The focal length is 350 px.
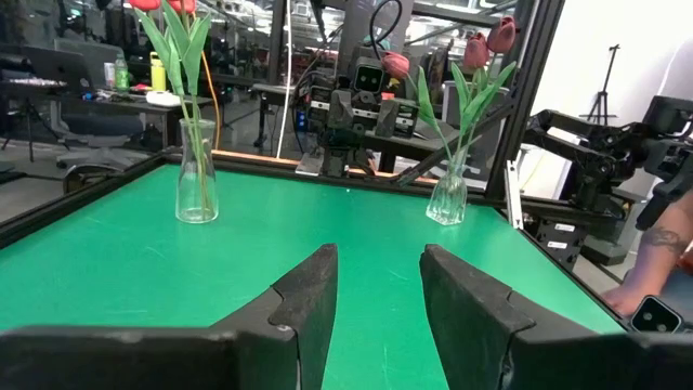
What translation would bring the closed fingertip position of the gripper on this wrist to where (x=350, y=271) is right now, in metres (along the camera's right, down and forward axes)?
(-0.009, 0.078, 0.360)

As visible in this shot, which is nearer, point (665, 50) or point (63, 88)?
point (63, 88)

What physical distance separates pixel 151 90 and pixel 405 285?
231.8cm

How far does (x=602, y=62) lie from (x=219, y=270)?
372.1cm

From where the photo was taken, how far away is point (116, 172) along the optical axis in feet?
2.029

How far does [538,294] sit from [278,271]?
14.22 inches

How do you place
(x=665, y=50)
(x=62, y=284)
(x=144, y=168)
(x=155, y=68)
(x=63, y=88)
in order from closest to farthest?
(x=62, y=284) < (x=144, y=168) < (x=63, y=88) < (x=155, y=68) < (x=665, y=50)

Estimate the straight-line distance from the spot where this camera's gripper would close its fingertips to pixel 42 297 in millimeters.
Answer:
391

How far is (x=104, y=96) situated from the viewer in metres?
1.960

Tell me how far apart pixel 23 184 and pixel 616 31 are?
4.759 m

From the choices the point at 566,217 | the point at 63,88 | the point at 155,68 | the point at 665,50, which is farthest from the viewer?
the point at 665,50

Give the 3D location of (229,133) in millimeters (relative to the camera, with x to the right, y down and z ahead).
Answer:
(-1206, -647, 3504)

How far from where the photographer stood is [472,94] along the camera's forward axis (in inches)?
20.90

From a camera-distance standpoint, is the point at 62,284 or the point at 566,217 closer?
the point at 62,284

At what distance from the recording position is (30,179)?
8.478 feet

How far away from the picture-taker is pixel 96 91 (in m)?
2.019

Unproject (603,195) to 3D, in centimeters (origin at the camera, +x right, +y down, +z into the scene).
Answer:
(59.7, -0.7, 81.7)

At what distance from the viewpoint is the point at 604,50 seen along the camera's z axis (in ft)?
9.793

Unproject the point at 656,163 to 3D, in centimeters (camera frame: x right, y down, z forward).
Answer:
(61.2, -7.1, 69.2)

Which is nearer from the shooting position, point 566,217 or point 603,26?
point 566,217

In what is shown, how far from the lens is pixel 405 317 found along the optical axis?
39.7 cm

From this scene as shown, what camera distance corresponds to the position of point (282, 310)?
65 millimetres

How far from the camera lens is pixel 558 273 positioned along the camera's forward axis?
1.822 feet

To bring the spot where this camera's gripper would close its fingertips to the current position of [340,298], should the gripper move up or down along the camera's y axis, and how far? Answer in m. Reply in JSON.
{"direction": "down", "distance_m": 0.098}

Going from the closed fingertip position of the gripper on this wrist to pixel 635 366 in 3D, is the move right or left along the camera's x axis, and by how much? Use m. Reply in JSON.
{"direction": "right", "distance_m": 0.020}

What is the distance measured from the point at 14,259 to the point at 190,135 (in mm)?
238

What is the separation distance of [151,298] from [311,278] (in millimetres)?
355
